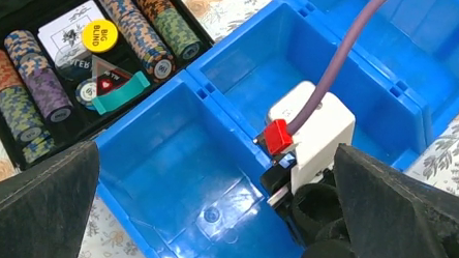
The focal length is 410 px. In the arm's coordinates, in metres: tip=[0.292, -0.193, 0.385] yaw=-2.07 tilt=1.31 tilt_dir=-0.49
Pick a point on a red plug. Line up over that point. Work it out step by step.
Red plug: pixel (277, 138)
Going straight down, the gripper lands at: (228, 248)
Offset right in the image ≈ 0.035 m
Offset up in the image ≈ 0.044 m
Image right, in the arm's axes = (cos(yaw), sin(yaw)) = (cos(-2.07), sin(-2.07)) = (-0.479, -0.878)
Image up, in the arm's axes = (-sin(yaw), cos(yaw)) = (0.878, -0.479)
Move = offset right * image right + offset up * image up = 0.035 * (-0.479, -0.878) + 0.044 * (0.878, -0.479) = (0.022, -0.052) m
Goal = tip + move = (0.292, -0.193) + (0.022, -0.052) = (0.314, -0.245) m
Length of the move = sqrt(0.022^2 + (-0.052)^2) = 0.056 m
Lined up before the move (within 0.02 m)? 0.056 >= 0.02, so no
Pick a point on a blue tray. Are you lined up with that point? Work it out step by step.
Blue tray: pixel (183, 164)
Going straight down, the gripper lands at: (228, 248)
Offset right in the image ≈ -0.056 m
Offset up in the image ≈ 0.101 m
Image right, in the arm's axes = (cos(yaw), sin(yaw)) = (cos(-2.07), sin(-2.07)) = (-0.479, -0.878)
Image up, in the arm's axes = (-sin(yaw), cos(yaw)) = (0.878, -0.479)
Move = offset right * image right + offset up * image up = -0.056 * (-0.479, -0.878) + 0.101 * (0.878, -0.479) = (0.116, 0.001) m
Goal = tip + move = (0.292, -0.193) + (0.116, 0.001) = (0.408, -0.192) m
Length of the move = sqrt(0.116^2 + 0.001^2) = 0.116 m
Lined up (within 0.02 m)? 0.116 >= 0.02, so no
